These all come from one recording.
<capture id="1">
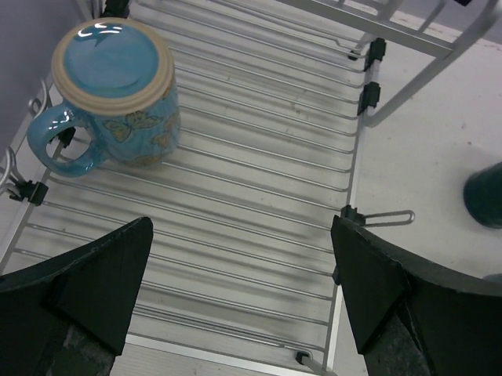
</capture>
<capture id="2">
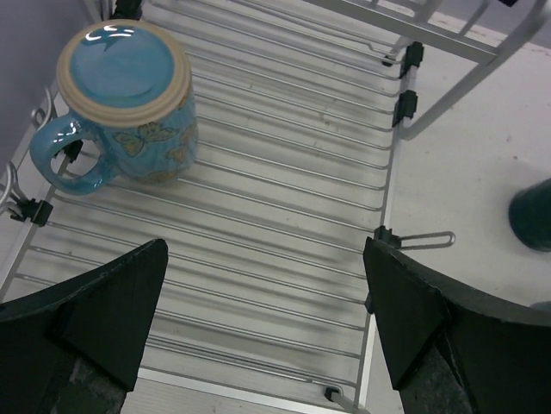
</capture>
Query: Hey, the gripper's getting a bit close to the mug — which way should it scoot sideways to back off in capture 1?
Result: right
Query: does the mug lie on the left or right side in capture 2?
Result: left
